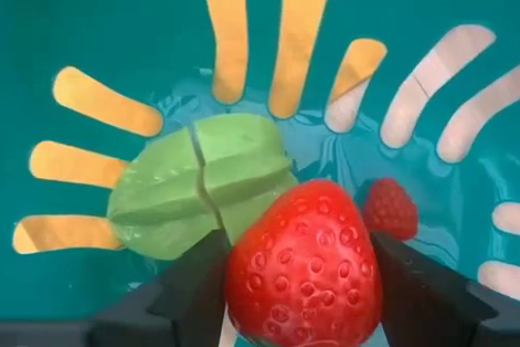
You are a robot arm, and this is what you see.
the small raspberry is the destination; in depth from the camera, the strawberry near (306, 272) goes farther
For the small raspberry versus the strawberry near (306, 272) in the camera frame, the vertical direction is up.
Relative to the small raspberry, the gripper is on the left.
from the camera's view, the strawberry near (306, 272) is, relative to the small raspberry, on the left.
